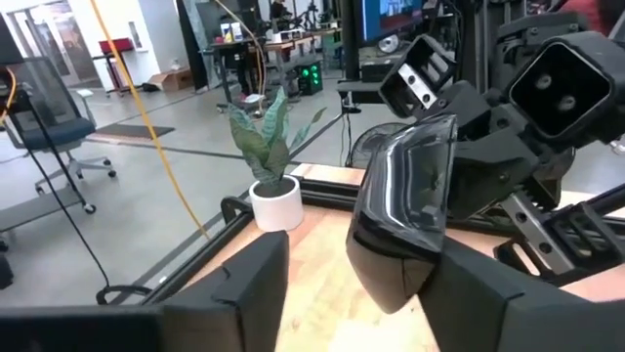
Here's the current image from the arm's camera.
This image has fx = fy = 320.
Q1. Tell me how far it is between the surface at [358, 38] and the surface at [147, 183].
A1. They're about 261 centimetres apart.

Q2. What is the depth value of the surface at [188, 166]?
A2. It's 310 centimetres away.

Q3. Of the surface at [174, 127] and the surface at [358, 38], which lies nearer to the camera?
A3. The surface at [358, 38].

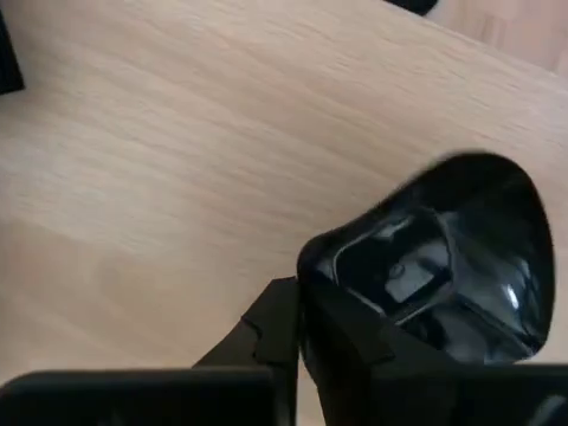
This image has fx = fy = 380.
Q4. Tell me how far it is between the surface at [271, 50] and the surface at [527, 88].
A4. They're about 10 centimetres apart.

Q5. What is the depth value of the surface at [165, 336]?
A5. It's 14 centimetres away.

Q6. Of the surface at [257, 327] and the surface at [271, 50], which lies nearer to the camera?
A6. The surface at [257, 327].

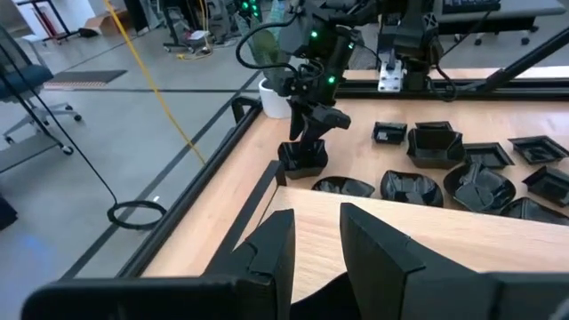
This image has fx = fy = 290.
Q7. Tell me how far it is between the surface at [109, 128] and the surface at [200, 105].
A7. They're about 88 centimetres apart.

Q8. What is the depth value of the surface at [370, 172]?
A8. It's 50 centimetres away.

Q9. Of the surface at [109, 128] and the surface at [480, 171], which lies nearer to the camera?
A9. The surface at [480, 171].

